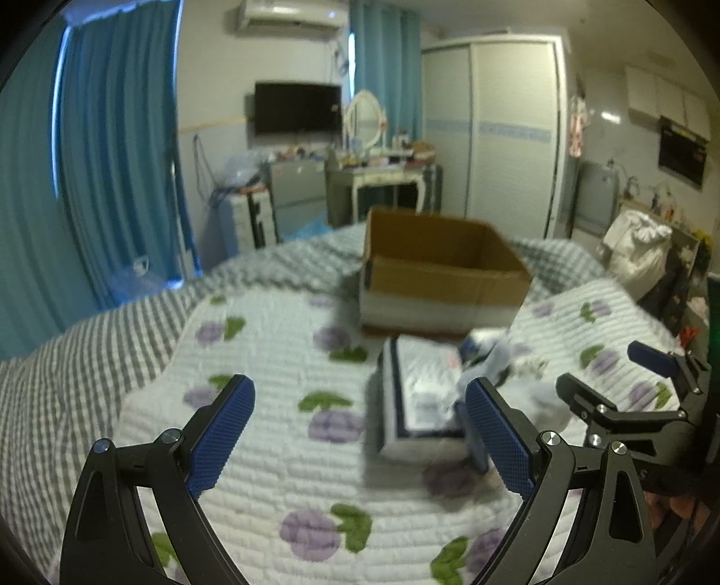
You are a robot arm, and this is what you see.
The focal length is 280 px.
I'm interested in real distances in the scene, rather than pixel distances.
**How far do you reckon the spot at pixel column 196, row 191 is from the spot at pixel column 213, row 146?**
1 ft

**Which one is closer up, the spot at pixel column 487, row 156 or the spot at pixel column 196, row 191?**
the spot at pixel column 196, row 191

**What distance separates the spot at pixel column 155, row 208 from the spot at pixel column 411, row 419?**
7 ft

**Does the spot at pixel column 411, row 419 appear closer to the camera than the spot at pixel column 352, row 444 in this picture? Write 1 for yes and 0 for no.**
1

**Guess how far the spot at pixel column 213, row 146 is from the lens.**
5 ft

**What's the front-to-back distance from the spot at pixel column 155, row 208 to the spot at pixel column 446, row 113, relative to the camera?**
2 ft

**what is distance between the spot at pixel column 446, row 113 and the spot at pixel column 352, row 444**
9 ft

